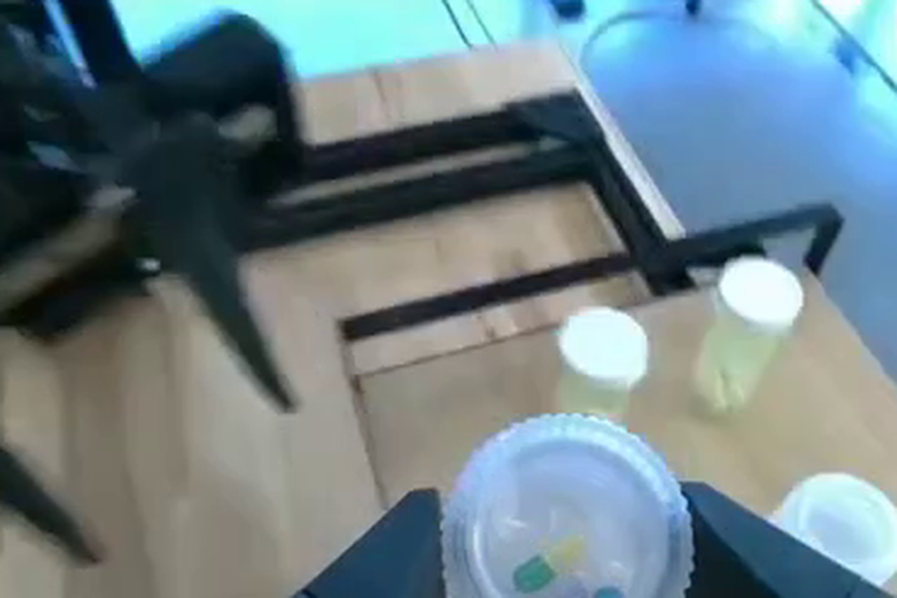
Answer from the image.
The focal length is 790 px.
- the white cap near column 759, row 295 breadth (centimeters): 2.6
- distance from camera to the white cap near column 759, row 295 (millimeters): 250
